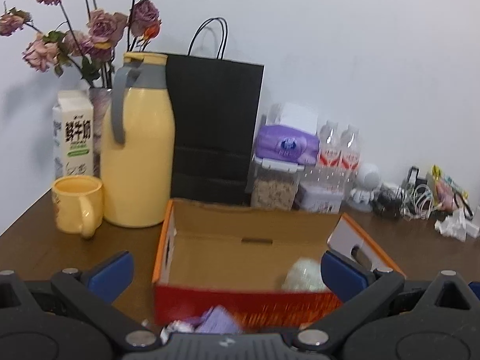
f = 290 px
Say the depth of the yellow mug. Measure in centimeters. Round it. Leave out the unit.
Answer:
44
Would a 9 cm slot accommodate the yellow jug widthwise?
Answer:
nope
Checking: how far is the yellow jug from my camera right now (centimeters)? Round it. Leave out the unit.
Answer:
48
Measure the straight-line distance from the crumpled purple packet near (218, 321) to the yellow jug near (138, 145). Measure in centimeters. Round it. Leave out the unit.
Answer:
33
